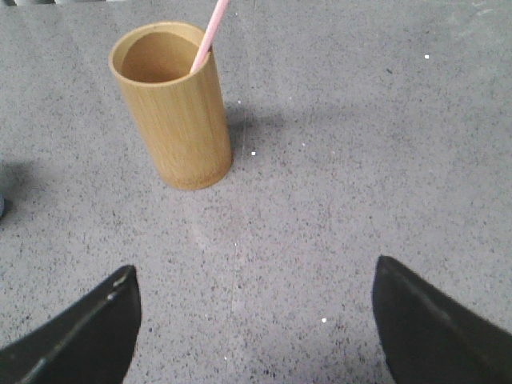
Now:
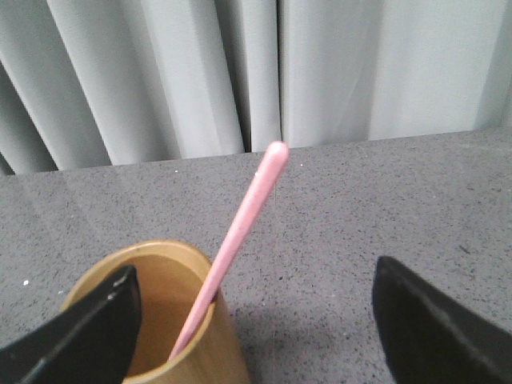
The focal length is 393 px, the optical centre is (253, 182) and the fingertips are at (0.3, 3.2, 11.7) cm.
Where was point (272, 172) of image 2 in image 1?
out of view
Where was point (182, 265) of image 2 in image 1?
[185, 40]
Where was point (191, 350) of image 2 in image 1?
[198, 72]
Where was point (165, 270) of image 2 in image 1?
[173, 46]
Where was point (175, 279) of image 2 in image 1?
[180, 54]
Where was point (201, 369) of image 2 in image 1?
[203, 94]
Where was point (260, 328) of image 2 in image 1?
[235, 115]
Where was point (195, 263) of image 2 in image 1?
[195, 37]
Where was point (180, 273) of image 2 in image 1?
[184, 48]
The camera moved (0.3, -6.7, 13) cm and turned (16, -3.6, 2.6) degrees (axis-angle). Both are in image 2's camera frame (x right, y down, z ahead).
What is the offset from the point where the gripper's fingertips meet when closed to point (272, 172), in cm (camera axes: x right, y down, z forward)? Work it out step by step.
Match in image 1: out of view, so can't triangulate
Depth by eye ≈ 13.2 cm
Right of the camera = (x - centre x) · depth / focal length = (272 - 253) · 13.2 / 393 = 0.6 cm
Down from the camera = (y - centre y) · depth / focal length = (172 - 182) · 13.2 / 393 = -0.3 cm
Offset = (right, down, depth) - fingertips = (0.6, -0.3, 13.2) - (0.3, 3.2, 11.7) = (0.3, -3.5, 1.5) cm
Would the fingertips close on that exact spot? no
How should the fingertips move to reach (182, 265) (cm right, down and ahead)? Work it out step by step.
Match in image 1: (185, 40)
Lens distortion: small
With the camera's turn undone = (185, 40) rotated by (-16, 3.6, -2.6) degrees = (210, 159)
Parallax in y = 159 - 265 = -106 px
Pixels from centre = 159 - 182 = -23 px
Depth = (focal length · move down - pixels from centre · move ahead) / parallax = (393 · (-6.7) - (-23) · 13) / (-106) = (-2633.1 - (-299)) / (-106) = -2334.1 / (-106) = 22.0 cm
Right of the camera = (x - centre x) · depth / focal length = (182 - 253) · 22.0 / 393 = -4.0 cm
Down from the camera = (y - centre y) · depth / focal length = (265 - 182) · 22.0 / 393 = 4.6 cm
Offset = (right, down, depth) - fingertips = (-4.0, 4.6, 22.0) - (0.3, 3.2, 11.7) = (-4.3, 1.4, 10.3) cm
Would the fingertips close on that exact spot? no
